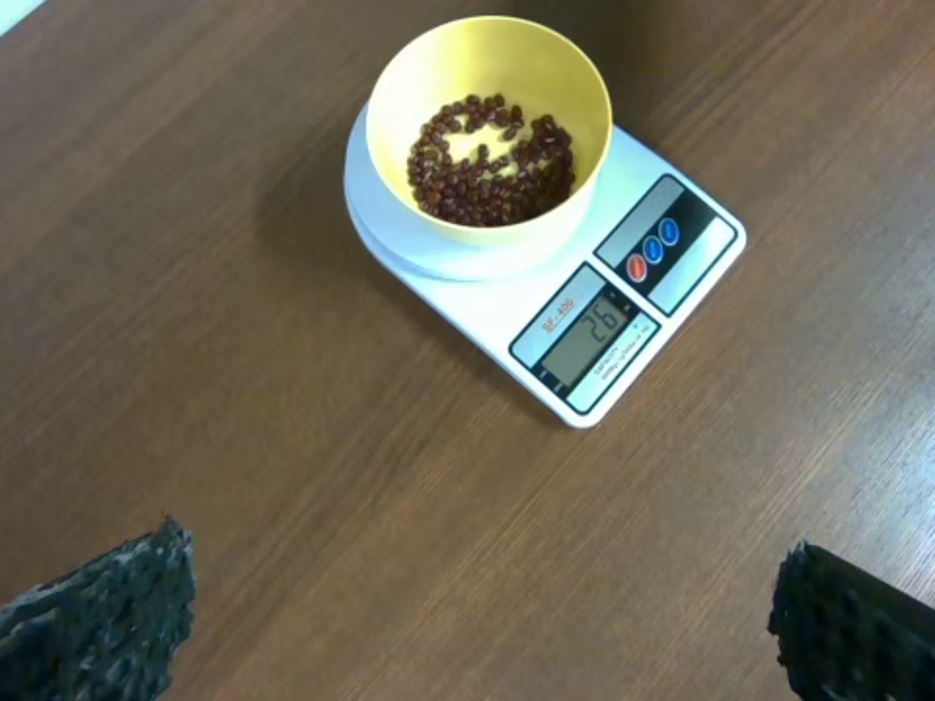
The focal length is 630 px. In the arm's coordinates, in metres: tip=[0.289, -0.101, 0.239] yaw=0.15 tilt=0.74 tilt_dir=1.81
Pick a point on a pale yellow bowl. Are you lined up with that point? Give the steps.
Pale yellow bowl: pixel (486, 57)
Going straight down, the gripper lands at: (525, 547)
Gap right in the image ≈ -0.019 m
Gap up in the image ≈ 0.253 m
Image right, in the arm's axes = (cos(yaw), sin(yaw)) = (cos(0.15), sin(0.15)) = (0.989, 0.149)
Image up, in the arm's axes = (-sin(yaw), cos(yaw)) = (-0.149, 0.989)
Move = gap right × image right + gap up × image up = -0.019 × (0.989, 0.149) + 0.253 × (-0.149, 0.989) = (-0.056, 0.247) m
New position = tip + move = (0.289, -0.101) + (-0.056, 0.247) = (0.233, 0.146) m
Length of the move = √((-0.056)² + 0.247²) = 0.253 m
Lined up (within 0.02 m)? 0.253 ≥ 0.02, so no
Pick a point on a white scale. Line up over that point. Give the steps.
White scale: pixel (573, 308)
Going straight down, the gripper lands at: (525, 547)
Gap right in the image ≈ 0.027 m
Gap up in the image ≈ 0.126 m
Image right, in the arm's axes = (cos(yaw), sin(yaw)) = (cos(0.15), sin(0.15)) = (0.989, 0.149)
Image up, in the arm's axes = (-sin(yaw), cos(yaw)) = (-0.149, 0.989)
Move = gap right × image right + gap up × image up = 0.027 × (0.989, 0.149) + 0.126 × (-0.149, 0.989) = (0.008, 0.129) m
New position = tip + move = (0.289, -0.101) + (0.008, 0.129) = (0.297, 0.028) m
Length of the move = √(0.008² + 0.129²) = 0.129 m
Lined up before moving (within 0.02 m)? 0.129 ≥ 0.02, so no
